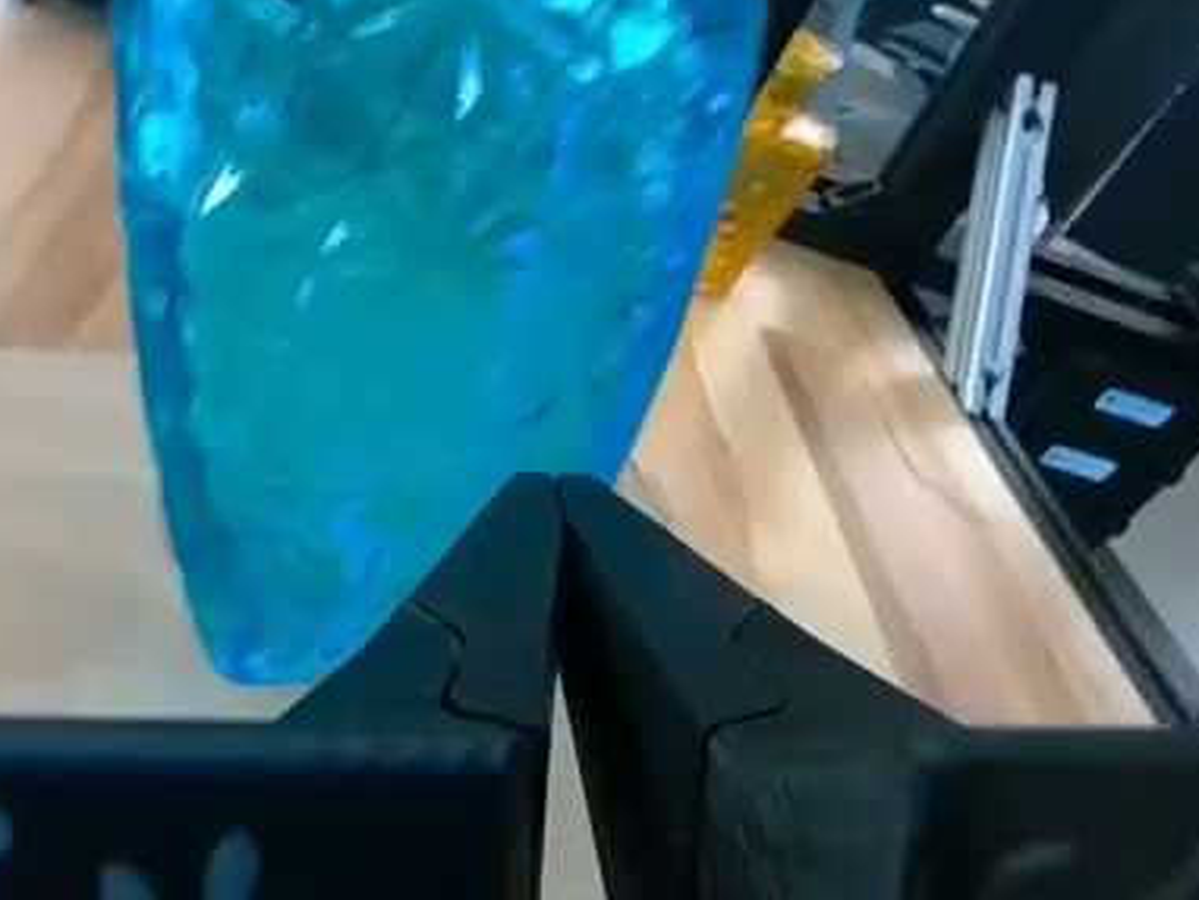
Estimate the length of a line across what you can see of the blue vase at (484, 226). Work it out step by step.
Physical size ≈ 6.5 cm
Edge pixels: (124, 226), (715, 226)
Size in pixels = 715 - 124 = 591 px
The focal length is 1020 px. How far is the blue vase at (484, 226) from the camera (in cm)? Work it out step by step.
Depth = focal length * physical size / size in pixels = 1020 * 6.5 / 591 = 11.2 cm
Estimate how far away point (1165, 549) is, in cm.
219.7
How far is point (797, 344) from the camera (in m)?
0.417
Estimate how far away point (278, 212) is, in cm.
10.1
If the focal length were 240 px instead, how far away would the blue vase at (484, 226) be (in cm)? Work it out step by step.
Depth = focal length * physical size / size in pixels = 240 * 6.5 / 591 = 2.6 cm
